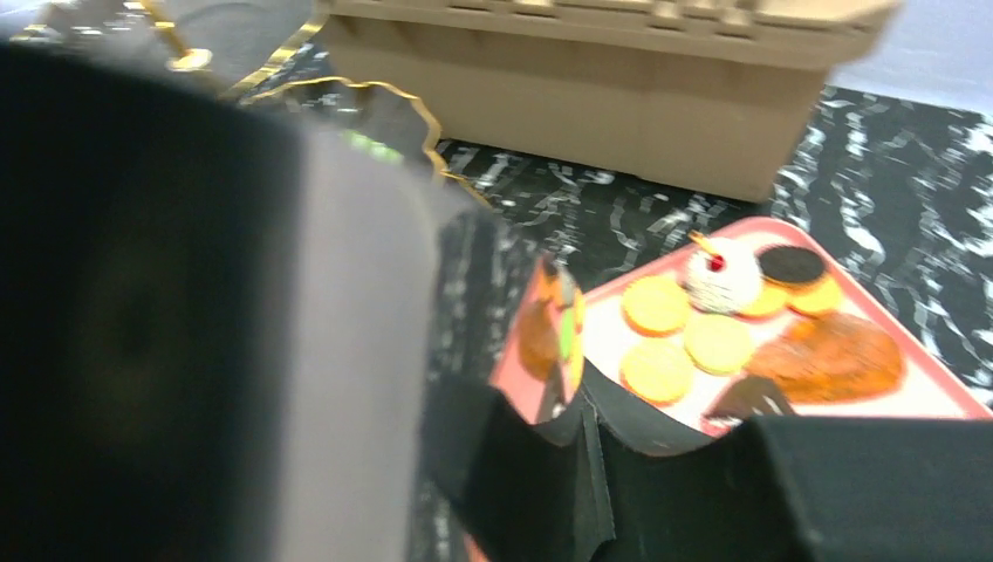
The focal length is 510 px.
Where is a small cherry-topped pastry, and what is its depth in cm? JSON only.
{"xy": [721, 268], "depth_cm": 36.0}
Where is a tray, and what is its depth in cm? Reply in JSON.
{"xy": [932, 395], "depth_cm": 32.6}
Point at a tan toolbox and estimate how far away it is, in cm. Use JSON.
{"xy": [659, 90], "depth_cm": 36.0}
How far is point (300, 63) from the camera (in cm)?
64.2
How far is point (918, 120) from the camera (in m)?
0.449
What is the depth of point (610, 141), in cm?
42.4
